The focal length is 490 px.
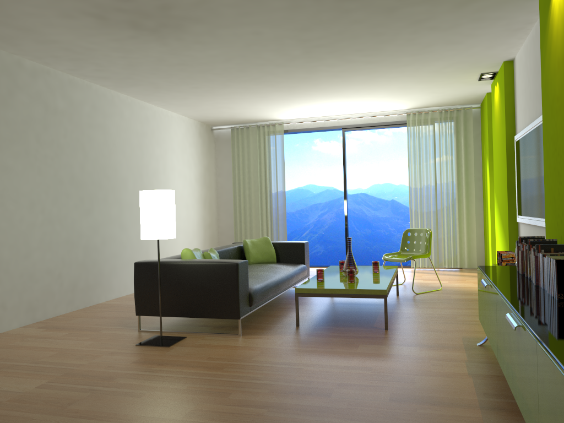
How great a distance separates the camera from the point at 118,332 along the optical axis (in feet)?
14.4

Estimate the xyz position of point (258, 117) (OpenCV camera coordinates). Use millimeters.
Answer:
(-409, -1603, 8337)

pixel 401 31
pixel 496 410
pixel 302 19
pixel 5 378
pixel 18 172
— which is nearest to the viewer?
pixel 496 410

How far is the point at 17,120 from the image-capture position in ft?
15.6

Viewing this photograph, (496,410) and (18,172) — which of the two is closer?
(496,410)

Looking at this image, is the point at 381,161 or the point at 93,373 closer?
the point at 93,373

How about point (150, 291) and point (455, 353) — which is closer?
point (455, 353)

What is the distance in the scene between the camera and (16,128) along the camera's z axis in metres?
4.73

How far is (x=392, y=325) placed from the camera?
4.33 meters

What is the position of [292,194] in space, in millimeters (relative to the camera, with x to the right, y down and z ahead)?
(306, -505, 14676)

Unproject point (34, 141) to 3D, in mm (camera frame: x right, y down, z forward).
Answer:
(-2504, -712, 4951)

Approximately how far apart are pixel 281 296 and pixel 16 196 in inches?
121

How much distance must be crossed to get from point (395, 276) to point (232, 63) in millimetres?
2875

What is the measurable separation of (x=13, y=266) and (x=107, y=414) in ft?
8.82

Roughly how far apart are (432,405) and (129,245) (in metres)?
4.83

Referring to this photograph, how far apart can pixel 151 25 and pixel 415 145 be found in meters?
5.16

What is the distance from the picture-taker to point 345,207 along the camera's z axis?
28.0 ft

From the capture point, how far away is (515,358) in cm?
213

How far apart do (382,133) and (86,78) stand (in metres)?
10.2

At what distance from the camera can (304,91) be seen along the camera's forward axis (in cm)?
657

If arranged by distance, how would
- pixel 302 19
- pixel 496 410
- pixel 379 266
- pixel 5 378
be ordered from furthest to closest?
pixel 379 266 > pixel 302 19 > pixel 5 378 > pixel 496 410

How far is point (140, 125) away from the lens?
6.79m

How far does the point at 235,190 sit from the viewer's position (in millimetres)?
8974
